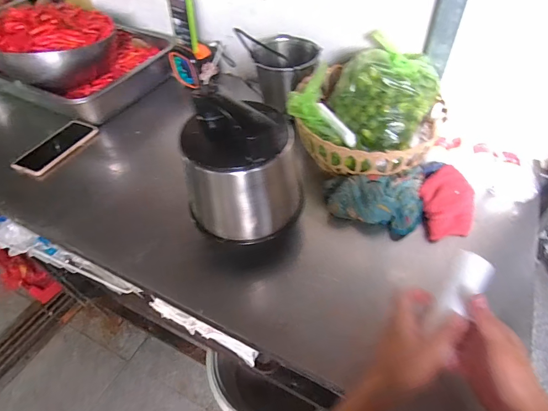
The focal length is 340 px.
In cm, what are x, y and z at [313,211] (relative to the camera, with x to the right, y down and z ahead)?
(9.0, 1.4, 74.4)

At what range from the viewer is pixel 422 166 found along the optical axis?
2.105 ft

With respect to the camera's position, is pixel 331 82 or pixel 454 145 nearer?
pixel 454 145

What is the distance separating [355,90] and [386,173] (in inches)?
6.73

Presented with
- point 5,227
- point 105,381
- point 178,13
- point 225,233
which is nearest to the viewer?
point 225,233

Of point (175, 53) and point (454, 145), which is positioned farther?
point (175, 53)

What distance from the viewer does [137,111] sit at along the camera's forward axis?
0.927 meters

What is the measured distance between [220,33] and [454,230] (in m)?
0.771

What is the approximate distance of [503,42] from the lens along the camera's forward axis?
0.710 metres

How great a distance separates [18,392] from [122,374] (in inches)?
14.71

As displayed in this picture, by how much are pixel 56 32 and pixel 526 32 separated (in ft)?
3.240

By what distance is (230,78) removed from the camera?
3.253 feet

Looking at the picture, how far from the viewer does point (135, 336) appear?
4.830ft

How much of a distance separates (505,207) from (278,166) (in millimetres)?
457

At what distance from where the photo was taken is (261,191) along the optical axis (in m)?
0.523

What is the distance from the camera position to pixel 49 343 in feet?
4.943

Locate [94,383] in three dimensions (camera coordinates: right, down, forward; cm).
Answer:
(-69.2, 69.6, 140.5)

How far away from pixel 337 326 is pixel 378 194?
0.774ft

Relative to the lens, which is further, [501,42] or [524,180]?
[501,42]

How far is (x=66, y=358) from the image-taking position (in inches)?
57.75

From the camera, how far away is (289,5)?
816mm

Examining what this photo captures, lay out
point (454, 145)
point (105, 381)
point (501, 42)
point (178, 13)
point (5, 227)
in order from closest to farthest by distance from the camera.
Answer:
1. point (454, 145)
2. point (501, 42)
3. point (178, 13)
4. point (5, 227)
5. point (105, 381)

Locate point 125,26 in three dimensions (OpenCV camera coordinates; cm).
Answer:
(-43.6, -53.3, 105.8)
